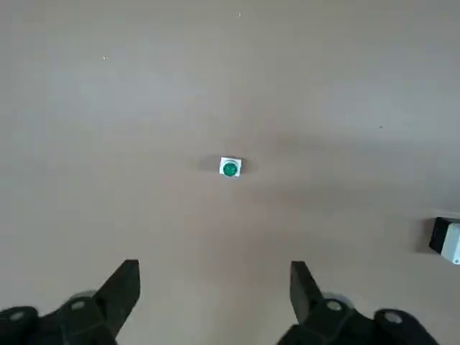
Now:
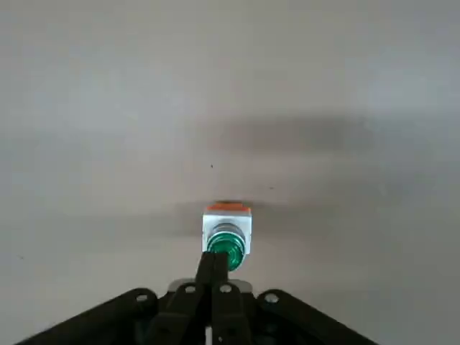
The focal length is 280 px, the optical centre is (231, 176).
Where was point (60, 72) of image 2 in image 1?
[163, 88]
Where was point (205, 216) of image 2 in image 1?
[222, 158]
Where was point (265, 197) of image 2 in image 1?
[248, 156]
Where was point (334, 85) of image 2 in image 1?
[284, 109]
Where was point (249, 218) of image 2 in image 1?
[240, 160]
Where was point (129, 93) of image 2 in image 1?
[193, 102]
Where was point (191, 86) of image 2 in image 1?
[221, 102]
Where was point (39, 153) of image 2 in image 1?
[147, 124]
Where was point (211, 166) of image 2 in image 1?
[225, 139]
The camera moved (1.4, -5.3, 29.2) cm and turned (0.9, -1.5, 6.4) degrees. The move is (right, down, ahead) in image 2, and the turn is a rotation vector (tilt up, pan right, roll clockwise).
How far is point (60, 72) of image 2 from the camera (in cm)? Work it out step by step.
In image 1: (163, 88)
Lens distortion: small
Without the rotation = (163, 88) rotated by (-0.9, 1.5, -6.4) degrees = (162, 101)
Shift in x = 162 − 60 = 102 px
Pixels from centre = 162 − 231 = -69 px
Depth = (focal length × move right − pixels from centre × move ahead) ÷ shift = (280 × 1.4 − (-69) × 29.2) ÷ 102 = (392 − (-2014.8)) ÷ 102 = 2406.8 ÷ 102 = 23.6 cm
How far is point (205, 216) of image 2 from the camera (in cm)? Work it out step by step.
In image 1: (222, 158)
Lens distortion: small
Without the rotation = (222, 158) rotated by (-0.9, 1.5, -6.4) degrees = (228, 163)
Shift in y = 163 − 216 = -53 px
Pixels from centre = 163 − 176 = -13 px
Depth = (focal length × move down − pixels from centre × move ahead) ÷ shift = (280 × (-5.3) − (-13) × 29.2) ÷ (-53) = (-1484 − (-379.6)) ÷ (-53) = -1104.4 ÷ (-53) = 20.8 cm
